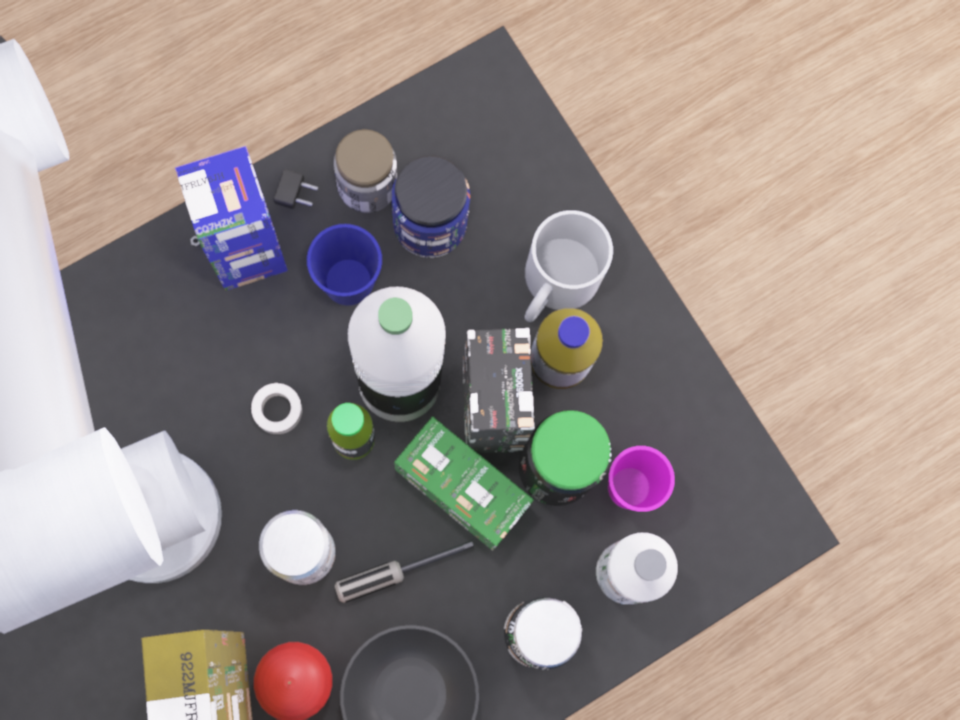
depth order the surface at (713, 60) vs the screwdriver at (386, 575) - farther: the surface at (713, 60)
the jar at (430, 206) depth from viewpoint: 5 ft
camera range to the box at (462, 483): 5 ft
